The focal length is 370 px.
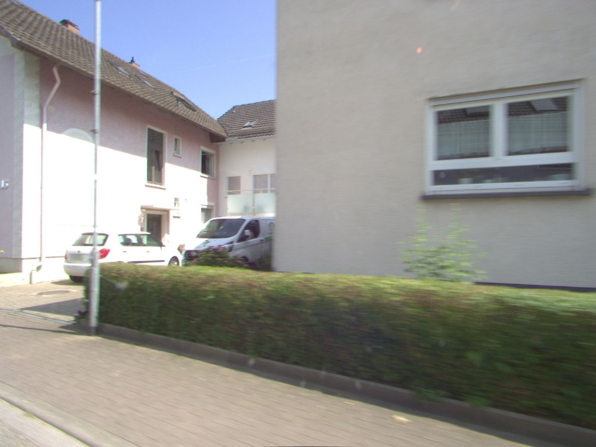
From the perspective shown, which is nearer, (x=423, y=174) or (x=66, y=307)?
(x=423, y=174)

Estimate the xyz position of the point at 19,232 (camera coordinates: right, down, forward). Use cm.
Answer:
(-794, 25, 1057)

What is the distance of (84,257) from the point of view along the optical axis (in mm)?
10384

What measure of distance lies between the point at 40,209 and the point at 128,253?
9.27 feet

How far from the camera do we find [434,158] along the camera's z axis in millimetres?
5014

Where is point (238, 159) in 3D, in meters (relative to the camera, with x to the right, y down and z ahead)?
(-3.11, -3.19, 19.21)

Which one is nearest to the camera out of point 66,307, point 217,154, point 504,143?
point 504,143

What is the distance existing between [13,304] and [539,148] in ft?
32.7

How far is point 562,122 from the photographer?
449 centimetres

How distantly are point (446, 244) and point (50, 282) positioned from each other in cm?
1152

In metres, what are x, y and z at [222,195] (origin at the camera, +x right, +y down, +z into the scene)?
(-4.05, -1.46, 19.62)

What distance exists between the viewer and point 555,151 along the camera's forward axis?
4.50m

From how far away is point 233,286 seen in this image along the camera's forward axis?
13.5 ft

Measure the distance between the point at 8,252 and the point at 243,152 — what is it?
35.9ft

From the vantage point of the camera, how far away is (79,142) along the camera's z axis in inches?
476

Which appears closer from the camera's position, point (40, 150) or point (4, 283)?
point (4, 283)

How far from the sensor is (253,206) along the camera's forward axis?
15.9m

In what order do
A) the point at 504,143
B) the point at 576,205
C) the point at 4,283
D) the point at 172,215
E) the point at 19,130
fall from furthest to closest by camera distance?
1. the point at 172,215
2. the point at 19,130
3. the point at 4,283
4. the point at 504,143
5. the point at 576,205

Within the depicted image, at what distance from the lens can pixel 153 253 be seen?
12.0 metres

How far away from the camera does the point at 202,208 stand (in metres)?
18.5

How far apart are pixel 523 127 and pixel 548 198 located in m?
0.95

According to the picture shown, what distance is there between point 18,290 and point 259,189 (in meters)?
11.2

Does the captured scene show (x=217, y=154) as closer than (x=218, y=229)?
No
